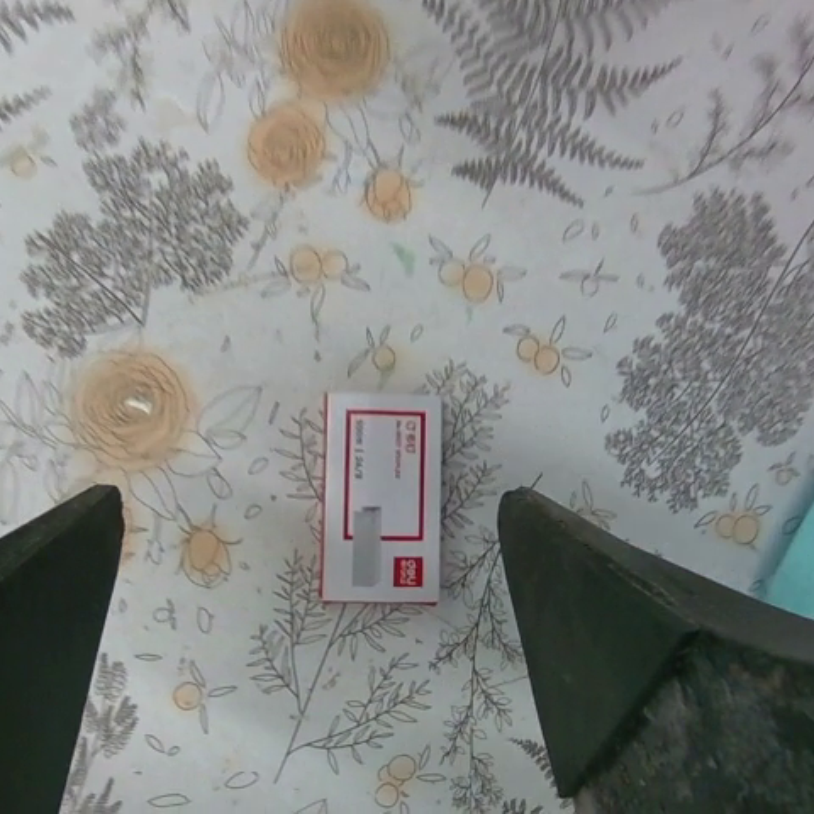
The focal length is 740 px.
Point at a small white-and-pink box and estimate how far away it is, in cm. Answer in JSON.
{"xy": [380, 497], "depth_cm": 24.1}
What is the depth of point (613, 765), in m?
0.093
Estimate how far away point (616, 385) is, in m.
0.262
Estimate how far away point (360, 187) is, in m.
0.258
